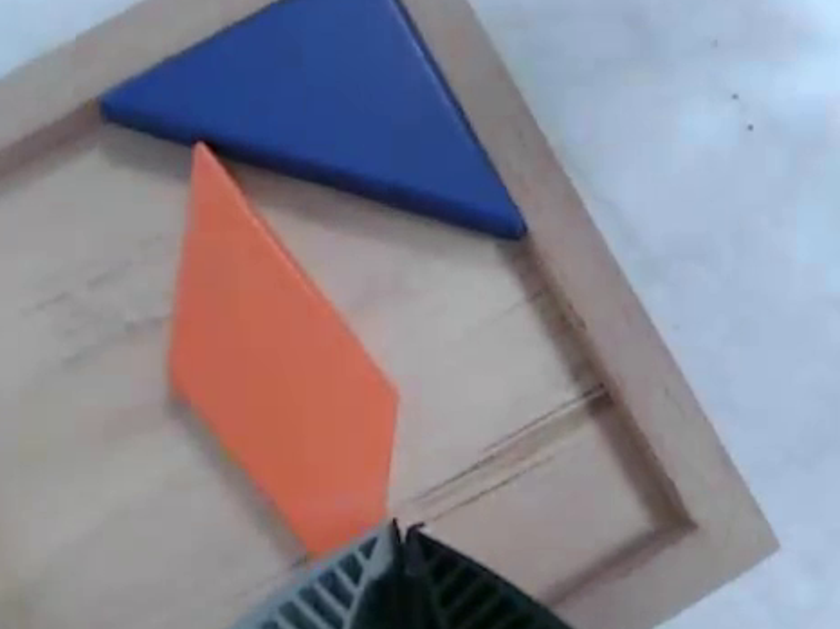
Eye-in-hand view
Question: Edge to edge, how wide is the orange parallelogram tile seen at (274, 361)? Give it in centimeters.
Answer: 2.7 centimeters

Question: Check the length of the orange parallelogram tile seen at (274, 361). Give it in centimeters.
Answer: 5.1 centimeters

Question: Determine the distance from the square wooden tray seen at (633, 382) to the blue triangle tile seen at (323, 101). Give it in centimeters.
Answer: 6.5 centimeters

